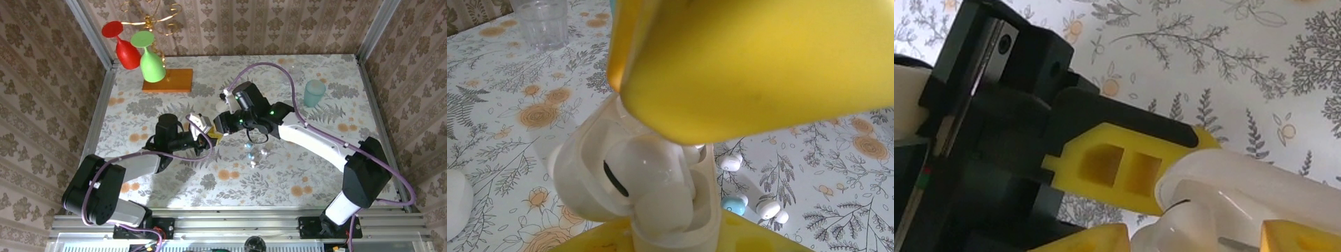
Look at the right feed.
Say the move that gets the fingers lined up with the earbud @ (1188, 247). [metres]
Just 0.001 metres left and 0.008 metres down.
